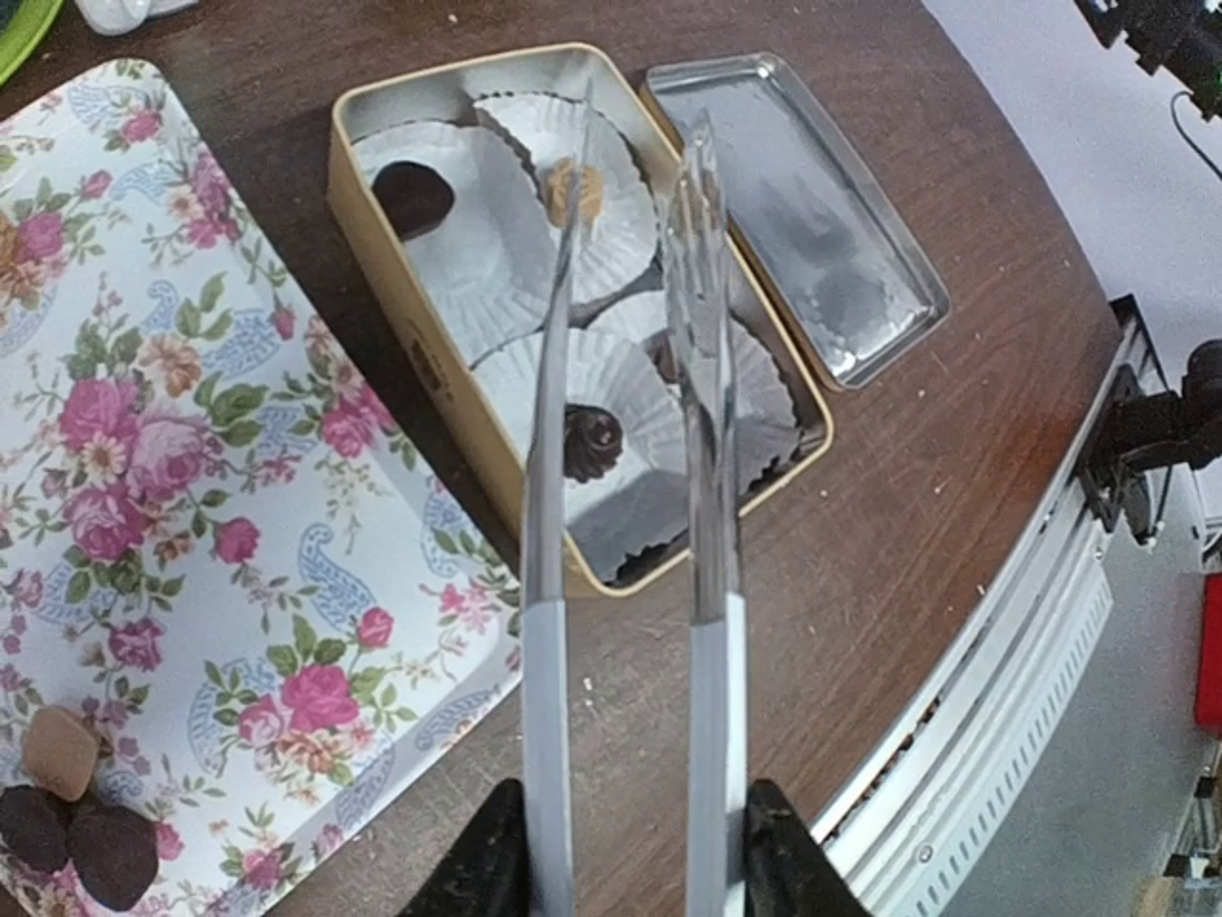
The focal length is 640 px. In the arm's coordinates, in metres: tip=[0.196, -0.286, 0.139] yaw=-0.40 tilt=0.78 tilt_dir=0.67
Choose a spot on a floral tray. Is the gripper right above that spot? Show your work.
Floral tray: pixel (243, 577)
Where the gripper would land: (635, 808)
Gap right in the image ≈ -0.081 m
Gap up in the image ≈ 0.040 m
Image right, in the arm's axes = (cos(yaw), sin(yaw)) = (cos(-0.40), sin(-0.40)) = (0.921, -0.389)
Image up, in the arm's axes = (-sin(yaw), cos(yaw)) = (0.389, 0.921)
Move = gap right * image right + gap up * image up = -0.081 * (0.921, -0.389) + 0.040 * (0.389, 0.921) = (-0.059, 0.068) m
Target = tip + move = (0.196, -0.286) + (-0.059, 0.068) = (0.137, -0.218) m
Distance to move = sqrt((-0.059)^2 + 0.068^2) = 0.090 m
Lined up (within 0.02 m)? 0.090 >= 0.02, so no
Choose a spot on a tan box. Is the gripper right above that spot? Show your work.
Tan box: pixel (440, 94)
Where the gripper would land: (635, 808)
Gap right in the image ≈ -0.040 m
Gap up in the image ≈ 0.220 m
Image right, in the arm's axes = (cos(yaw), sin(yaw)) = (cos(-0.40), sin(-0.40)) = (0.921, -0.389)
Image up, in the arm's axes = (-sin(yaw), cos(yaw)) = (0.389, 0.921)
Move = gap right * image right + gap up * image up = -0.040 * (0.921, -0.389) + 0.220 * (0.389, 0.921) = (0.049, 0.218) m
Target = tip + move = (0.196, -0.286) + (0.049, 0.218) = (0.245, -0.068) m
Distance to move = sqrt(0.049^2 + 0.218^2) = 0.223 m
Lined up (within 0.02 m)? 0.223 >= 0.02, so no
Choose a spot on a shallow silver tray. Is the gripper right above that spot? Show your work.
Shallow silver tray: pixel (854, 281)
Where the gripper would land: (635, 808)
Gap right in the image ≈ 0.187 m
Gap up in the image ≈ 0.208 m
Image right, in the arm's axes = (cos(yaw), sin(yaw)) = (cos(-0.40), sin(-0.40)) = (0.921, -0.389)
Image up, in the arm's axes = (-sin(yaw), cos(yaw)) = (0.389, 0.921)
Move = gap right * image right + gap up * image up = 0.187 * (0.921, -0.389) + 0.208 * (0.389, 0.921) = (0.253, 0.119) m
Target = tip + move = (0.196, -0.286) + (0.253, 0.119) = (0.449, -0.167) m
Distance to move = sqrt(0.253^2 + 0.119^2) = 0.280 m
Lined up (within 0.02 m)? 0.280 >= 0.02, so no
